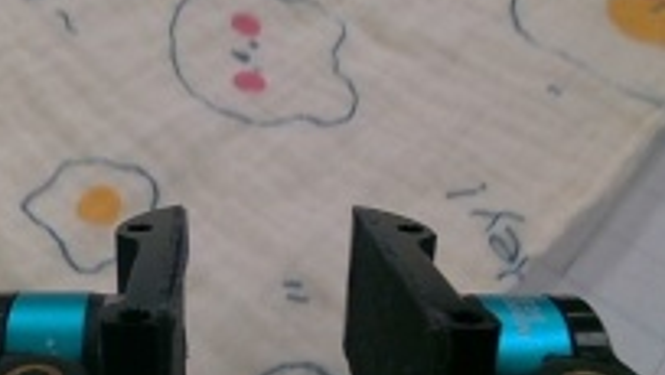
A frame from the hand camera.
Prompt: Which is more close to camera, the surface at 17,66 or the surface at 405,223?
a: the surface at 17,66
b: the surface at 405,223
Response: b

Prompt: depth of the surface at 30,40
a: 16.0 cm
b: 58.9 cm
c: 30.7 cm
Response: a

Prompt: Which is nearer in depth, the surface at 83,177 or the surface at 27,373?
a: the surface at 83,177
b: the surface at 27,373
Response: b

Prompt: Which object, the surface at 418,128 or the surface at 190,187, has more distance to the camera?
a: the surface at 190,187
b: the surface at 418,128
Response: b

Prompt: distance the surface at 190,187 and the surface at 17,66
a: 3.4 cm
b: 5.0 cm
Response: b

